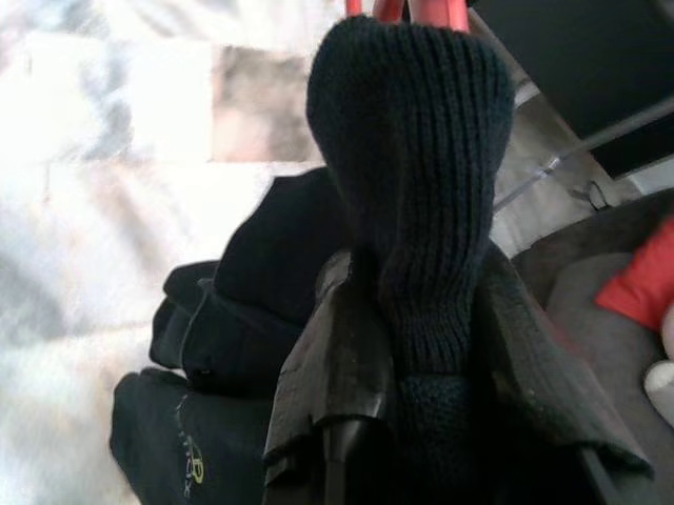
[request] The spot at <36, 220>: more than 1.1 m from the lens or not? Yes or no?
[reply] no
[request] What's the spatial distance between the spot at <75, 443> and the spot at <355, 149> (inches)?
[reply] approximately 30.7 in
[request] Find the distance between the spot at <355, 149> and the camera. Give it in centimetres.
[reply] approximately 6.6 cm
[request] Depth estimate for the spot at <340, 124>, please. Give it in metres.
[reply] approximately 0.066 m
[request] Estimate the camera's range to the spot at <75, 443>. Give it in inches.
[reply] approximately 25.8 in
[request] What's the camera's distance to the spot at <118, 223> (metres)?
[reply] approximately 0.763 m
